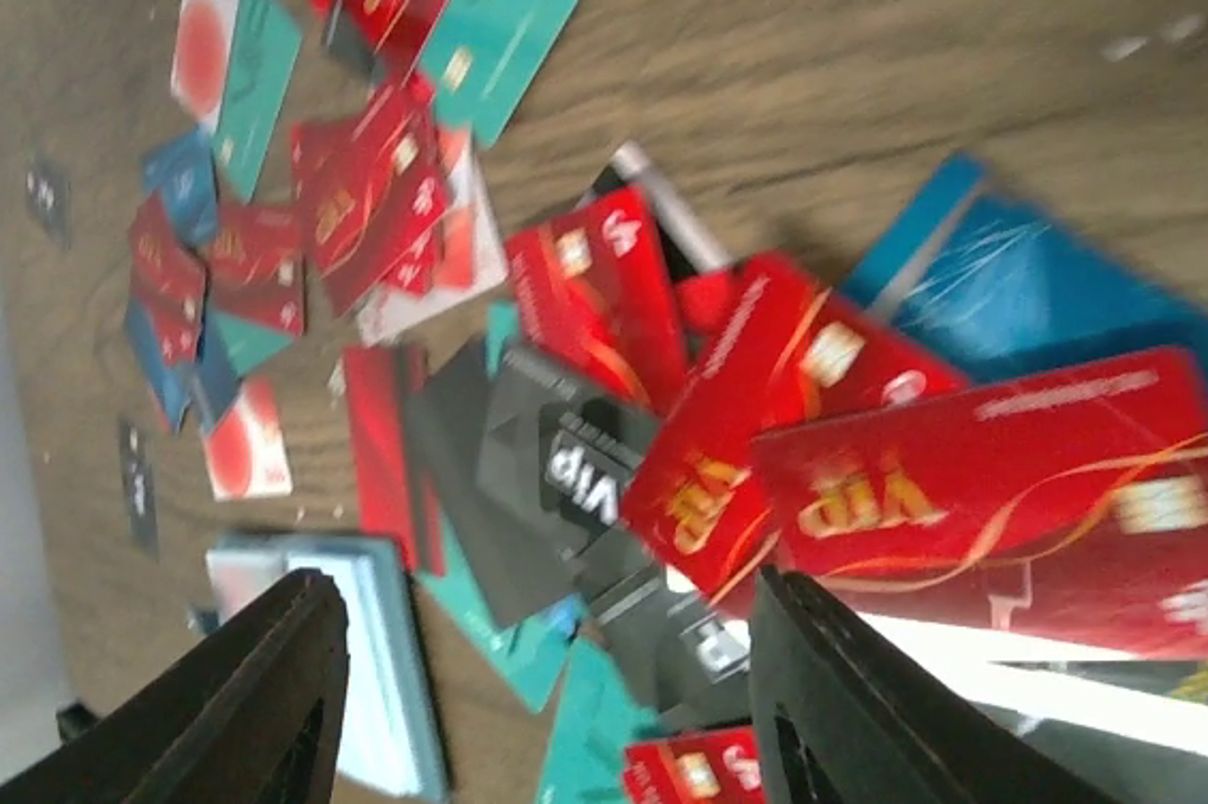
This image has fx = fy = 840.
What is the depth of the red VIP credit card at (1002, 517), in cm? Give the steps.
Physical size ~ 4.9 cm
Edge pixels: (975, 390), (1028, 634)
Size in the image = sqrt((1028 - 975)**2 + (634 - 390)**2) = 250 px
Distance = focal length * physical size / size in the image = 840 * 4.9 / 250 = 16.5 cm
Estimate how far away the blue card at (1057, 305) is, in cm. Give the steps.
Physical size ~ 2.8 cm
Edge pixels: (1011, 376), (1094, 249)
Size in the image = sqrt((1094 - 1011)**2 + (376 - 249)**2) = 152 px
Distance = focal length * physical size / size in the image = 840 * 2.8 / 152 = 15.5 cm
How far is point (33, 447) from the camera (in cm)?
67.9
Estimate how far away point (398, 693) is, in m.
0.32
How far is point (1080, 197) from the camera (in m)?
0.15
